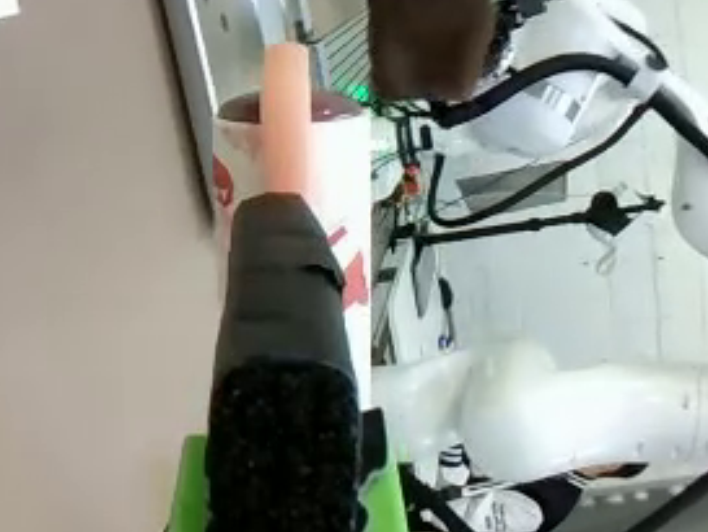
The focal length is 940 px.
From the look of it, pixel <680, 19> is 3.40 meters from the camera.
The camera sees pixel <63, 211> at a depth of 0.49 meters.
Pixel <206, 19> lies at roughly 0.75 meters from the camera.
From the look of it, pixel <330, 11> is 2.14 meters from the camera.
Between pixel <654, 307> and pixel <263, 328>, the one closer to the camera is pixel <263, 328>.
The distance from pixel <595, 317> to pixel <263, 328> is 3.81 meters.
The distance from the camera to pixel <595, 317> is 3.80 meters.
